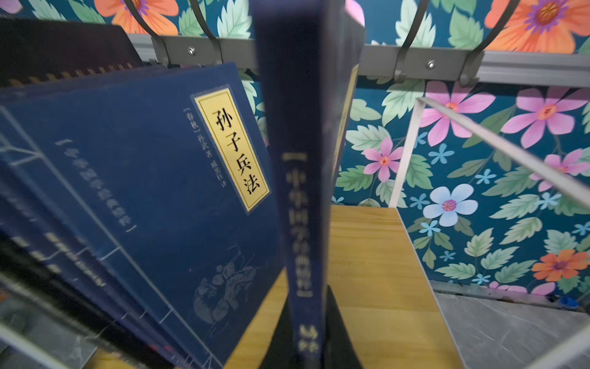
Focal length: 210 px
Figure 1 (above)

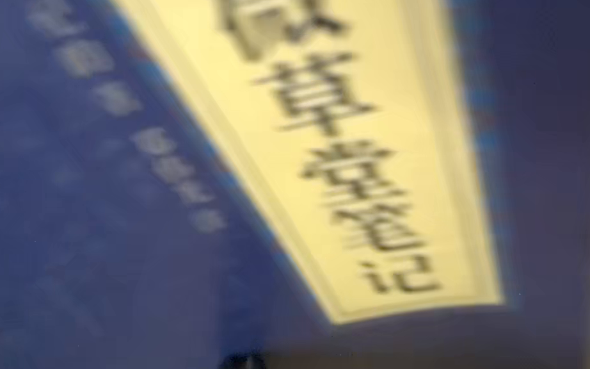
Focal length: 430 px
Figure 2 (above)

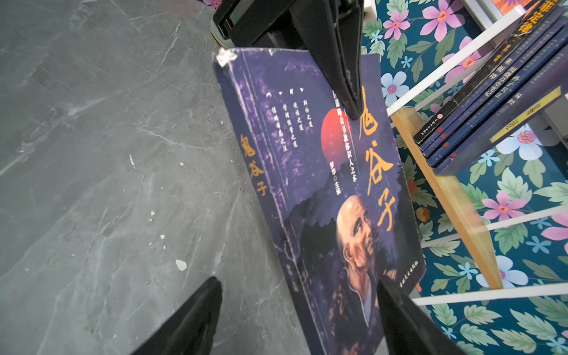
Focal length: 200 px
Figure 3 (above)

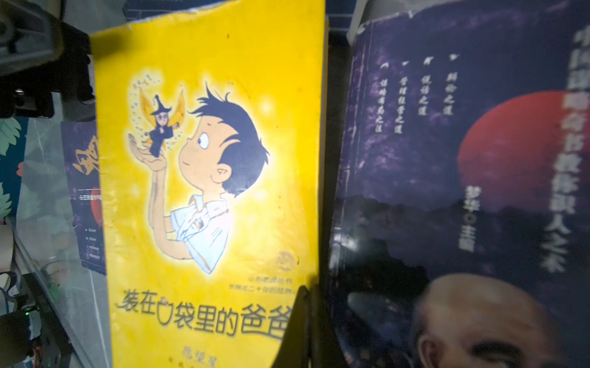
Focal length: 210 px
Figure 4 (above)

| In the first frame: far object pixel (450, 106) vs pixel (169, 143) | pixel (450, 106) |
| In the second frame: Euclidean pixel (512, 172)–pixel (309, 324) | 43 mm |
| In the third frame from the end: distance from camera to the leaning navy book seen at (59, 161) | 59 mm |
